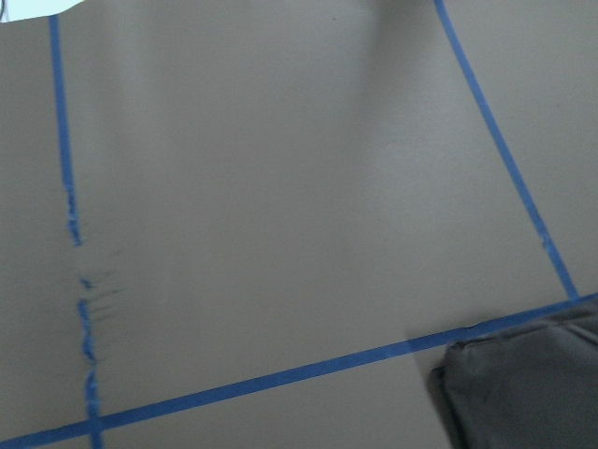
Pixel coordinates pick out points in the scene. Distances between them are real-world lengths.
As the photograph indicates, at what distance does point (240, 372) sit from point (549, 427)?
0.233m

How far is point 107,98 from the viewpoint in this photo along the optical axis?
1.307 feet

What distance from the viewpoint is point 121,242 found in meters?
0.355

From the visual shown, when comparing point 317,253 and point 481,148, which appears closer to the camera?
point 317,253

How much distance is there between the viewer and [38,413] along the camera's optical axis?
311 millimetres

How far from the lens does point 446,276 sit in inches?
14.07

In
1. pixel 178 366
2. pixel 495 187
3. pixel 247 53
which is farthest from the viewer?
pixel 247 53

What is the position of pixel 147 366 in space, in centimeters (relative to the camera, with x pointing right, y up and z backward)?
(-11.4, -10.4, -32.5)

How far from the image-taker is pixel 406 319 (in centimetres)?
34.4

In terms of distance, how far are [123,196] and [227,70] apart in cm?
15.4

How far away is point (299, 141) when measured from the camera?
1.288ft

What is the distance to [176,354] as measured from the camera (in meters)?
0.328

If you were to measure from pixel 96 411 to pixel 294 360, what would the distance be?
147mm

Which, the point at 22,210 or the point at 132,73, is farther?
the point at 132,73

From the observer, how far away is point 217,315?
339 mm

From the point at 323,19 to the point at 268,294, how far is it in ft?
0.933

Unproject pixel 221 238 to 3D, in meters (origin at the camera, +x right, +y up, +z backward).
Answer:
(-0.064, -0.009, -0.359)

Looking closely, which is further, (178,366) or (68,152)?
(68,152)

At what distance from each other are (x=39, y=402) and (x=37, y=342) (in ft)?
0.141

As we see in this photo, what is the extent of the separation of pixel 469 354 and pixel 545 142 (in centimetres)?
21.4

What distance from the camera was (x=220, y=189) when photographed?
374 mm

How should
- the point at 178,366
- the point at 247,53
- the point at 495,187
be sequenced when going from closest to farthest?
1. the point at 178,366
2. the point at 495,187
3. the point at 247,53

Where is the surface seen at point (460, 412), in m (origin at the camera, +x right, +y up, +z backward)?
(0.118, -0.135, -0.318)
